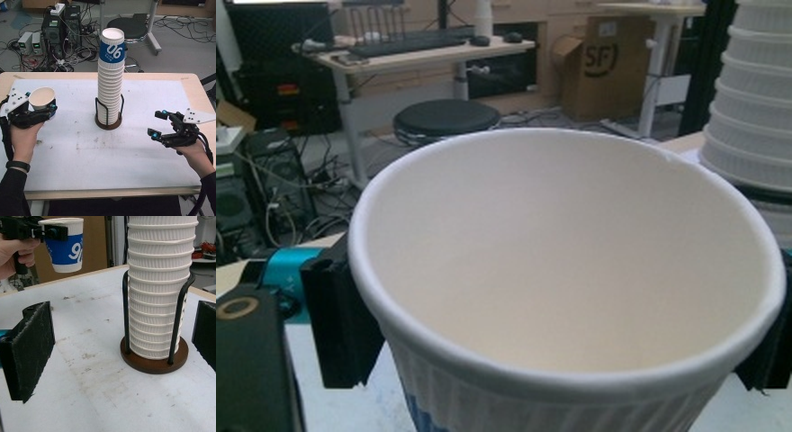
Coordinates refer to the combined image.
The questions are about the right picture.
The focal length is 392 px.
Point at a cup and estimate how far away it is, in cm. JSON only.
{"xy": [566, 297], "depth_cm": 10.7}
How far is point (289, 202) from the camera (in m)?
1.503
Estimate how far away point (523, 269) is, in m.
0.106
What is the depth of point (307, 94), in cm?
242.0
